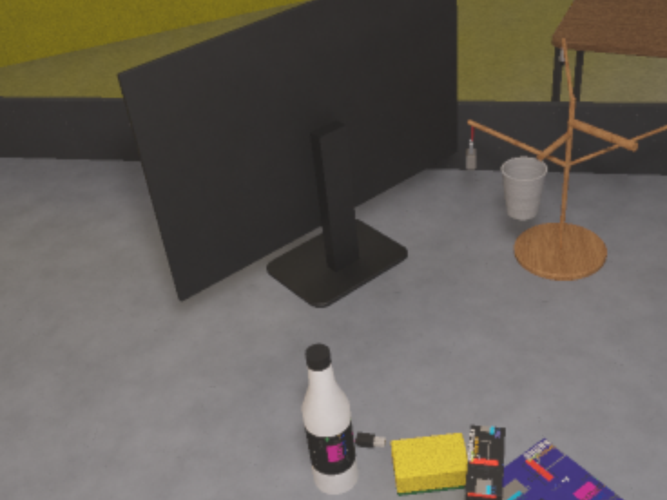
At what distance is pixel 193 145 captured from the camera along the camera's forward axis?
117.5 cm

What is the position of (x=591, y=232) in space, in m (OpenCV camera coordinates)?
(0.462, -0.031, 1.463)

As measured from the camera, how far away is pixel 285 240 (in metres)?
1.372

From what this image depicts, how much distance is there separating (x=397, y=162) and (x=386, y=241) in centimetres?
14.8

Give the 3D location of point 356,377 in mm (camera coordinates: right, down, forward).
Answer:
(34, 195, 1251)

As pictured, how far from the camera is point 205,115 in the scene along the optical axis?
1167 mm

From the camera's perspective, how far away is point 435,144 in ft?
4.982

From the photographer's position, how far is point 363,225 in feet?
5.107

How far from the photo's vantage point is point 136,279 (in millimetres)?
1505

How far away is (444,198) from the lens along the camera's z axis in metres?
1.622

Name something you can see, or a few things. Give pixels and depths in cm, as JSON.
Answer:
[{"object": "cup", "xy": [522, 191], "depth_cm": 123.9}, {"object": "bottle", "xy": [328, 426], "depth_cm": 100.4}, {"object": "monitor", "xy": [299, 131], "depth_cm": 129.3}]

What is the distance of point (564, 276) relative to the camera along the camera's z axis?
137.7 centimetres

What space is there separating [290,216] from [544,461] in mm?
562
